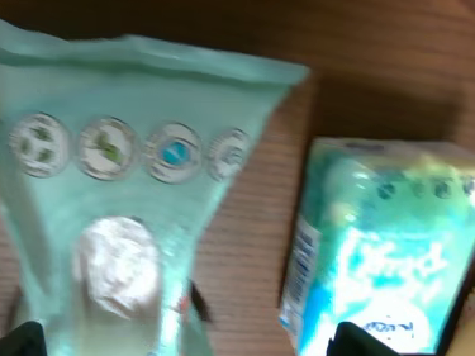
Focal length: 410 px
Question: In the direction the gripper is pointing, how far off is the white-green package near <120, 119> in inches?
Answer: About 0.9 in.

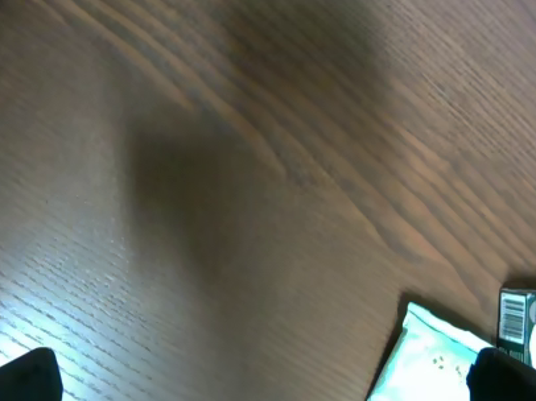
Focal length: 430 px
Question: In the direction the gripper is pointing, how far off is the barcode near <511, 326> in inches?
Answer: About 5.9 in.

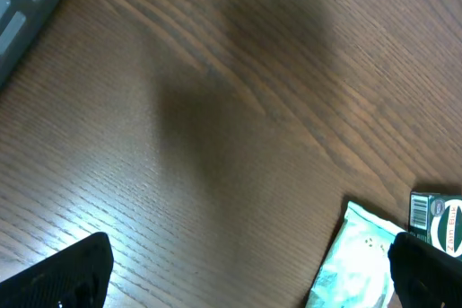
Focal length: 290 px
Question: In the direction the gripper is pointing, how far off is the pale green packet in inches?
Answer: About 3.8 in.

